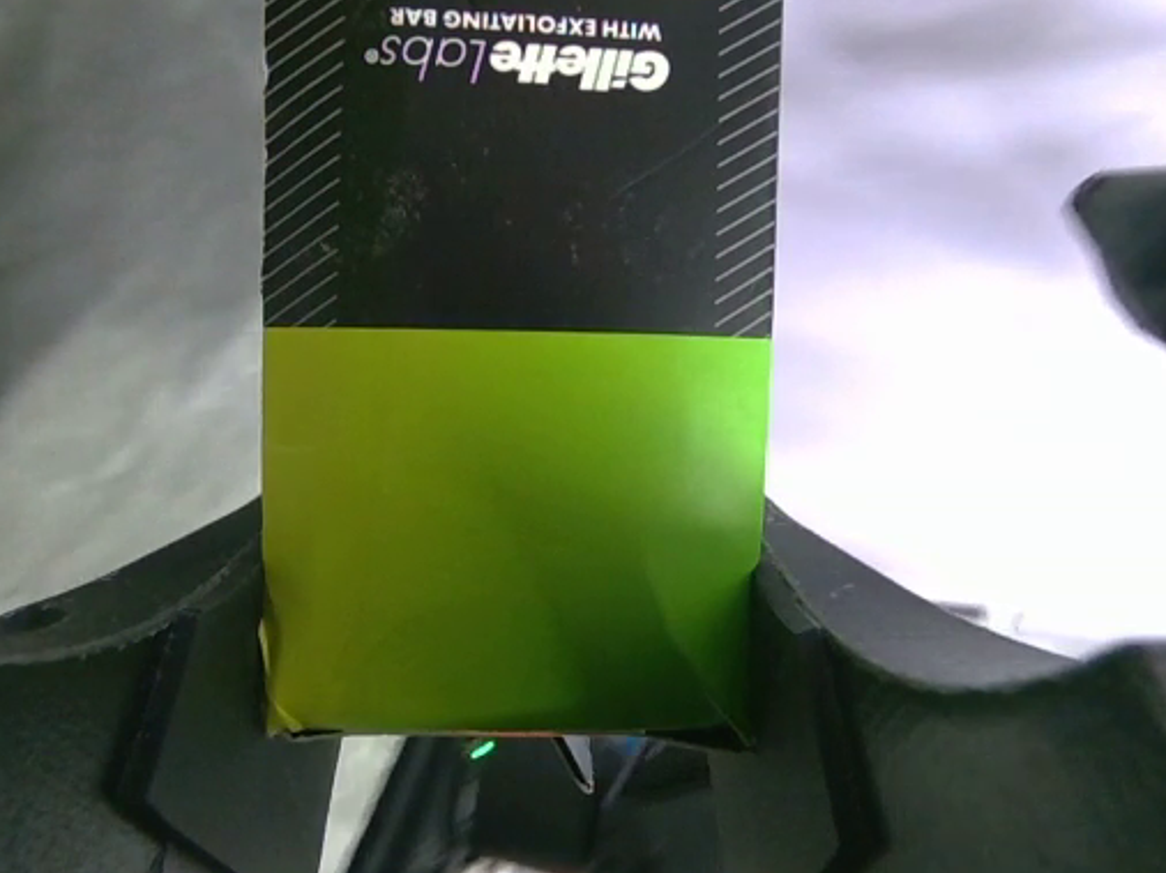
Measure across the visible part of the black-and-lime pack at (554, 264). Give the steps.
True size ≈ 5.2 cm
Endpoints: (266, 261), (773, 267)
Size in pixels = √((773 − 266)² + (267 − 261)²) = 507 px
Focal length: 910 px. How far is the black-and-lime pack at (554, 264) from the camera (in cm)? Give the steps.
Distance = focal length × true size ÷ size in pixels = 910 × 5.2 ÷ 507 = 9.3 cm
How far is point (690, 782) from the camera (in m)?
0.335
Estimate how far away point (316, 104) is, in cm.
9.0
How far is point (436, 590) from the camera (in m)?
0.092
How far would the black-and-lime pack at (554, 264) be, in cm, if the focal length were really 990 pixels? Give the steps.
Distance = focal length × true size ÷ size in pixels = 990 × 5.2 ÷ 507 = 10.2 cm
